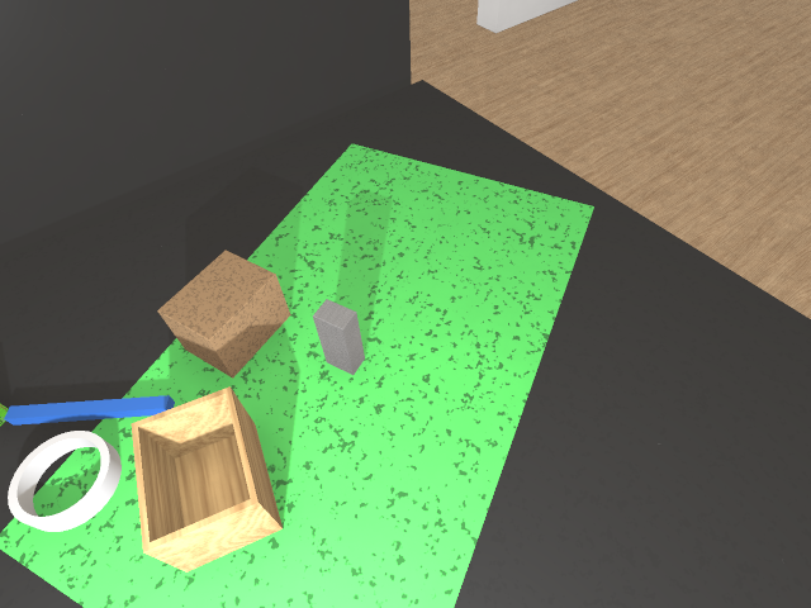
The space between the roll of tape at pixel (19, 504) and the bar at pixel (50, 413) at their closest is 2.3 cm.
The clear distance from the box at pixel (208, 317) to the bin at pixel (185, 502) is 6.7 cm.
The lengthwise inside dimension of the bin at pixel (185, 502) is 10.4 cm.
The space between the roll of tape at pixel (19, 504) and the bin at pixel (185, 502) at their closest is 4.9 cm.
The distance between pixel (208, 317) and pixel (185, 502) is 18.4 cm.
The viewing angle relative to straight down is 38 degrees.
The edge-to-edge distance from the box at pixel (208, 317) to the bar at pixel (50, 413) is 5.5 cm.
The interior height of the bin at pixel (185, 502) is 8.1 cm.
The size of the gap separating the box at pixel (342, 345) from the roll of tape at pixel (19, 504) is 23.3 cm.
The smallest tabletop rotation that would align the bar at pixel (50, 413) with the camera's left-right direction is 3 degrees.
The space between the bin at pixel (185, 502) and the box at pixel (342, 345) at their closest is 10.3 cm.
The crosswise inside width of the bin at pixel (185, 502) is 7.9 cm.
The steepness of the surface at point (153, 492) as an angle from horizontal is 90 degrees.
